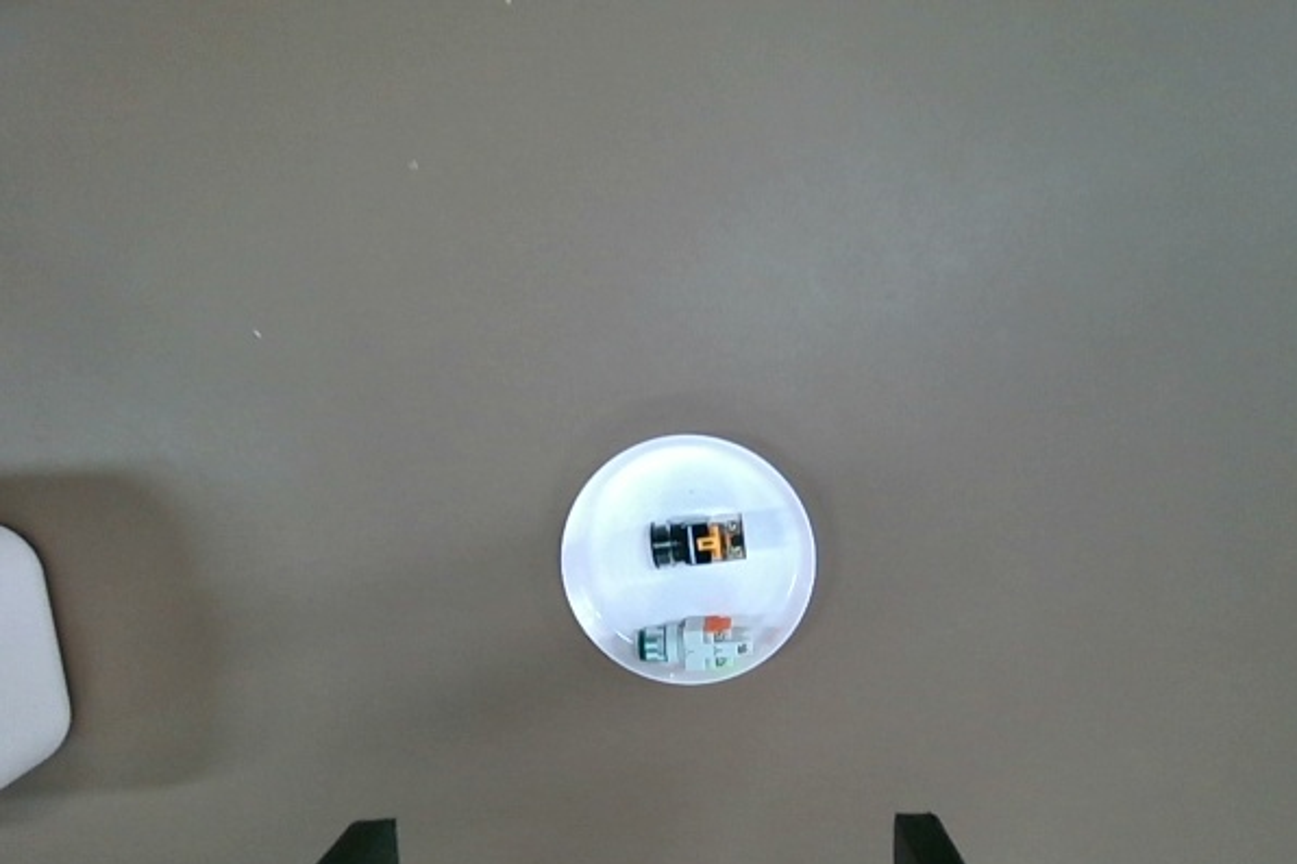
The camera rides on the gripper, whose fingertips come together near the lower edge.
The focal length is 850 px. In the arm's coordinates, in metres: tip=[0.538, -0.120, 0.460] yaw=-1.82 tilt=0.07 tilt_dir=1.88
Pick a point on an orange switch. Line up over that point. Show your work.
Orange switch: at (701, 540)
Spot straight below the gripper: (716, 510)
Gap right in the picture: about -0.010 m
Gap up in the picture: about -0.016 m
Picture right, in the arm's axes = (cos(yaw), sin(yaw)) = (cos(-1.82), sin(-1.82)) = (-0.247, -0.969)
Picture up, in the arm's axes = (-sin(yaw), cos(yaw)) = (0.969, -0.247)
Move = gap right * picture right + gap up * picture up = -0.010 * (-0.247, -0.969) + (-0.016) * (0.969, -0.247) = (-0.013, 0.014) m
Target = tip + move = (0.538, -0.120) + (-0.013, 0.014) = (0.525, -0.106) m
Length of the move = sqrt((-0.013)^2 + 0.014^2) = 0.019 m
Lined up before the move (within 0.02 m)? 0.019 < 0.02, so yes
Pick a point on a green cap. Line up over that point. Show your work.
Green cap: at (697, 643)
Spot straight below the gripper: (716, 510)
Gap right in the picture: about -0.014 m
Gap up in the picture: about -0.090 m
Picture right, in the arm's axes = (cos(yaw), sin(yaw)) = (cos(-1.82), sin(-1.82)) = (-0.247, -0.969)
Picture up, in the arm's axes = (-sin(yaw), cos(yaw)) = (0.969, -0.247)
Move = gap right * picture right + gap up * picture up = -0.014 * (-0.247, -0.969) + (-0.090) * (0.969, -0.247) = (-0.084, 0.036) m
Target = tip + move = (0.538, -0.120) + (-0.084, 0.036) = (0.454, -0.084) m
Length of the move = sqrt((-0.084)^2 + 0.036^2) = 0.091 m
Lined up before the move (within 0.02 m)? 0.091 >= 0.02, so no
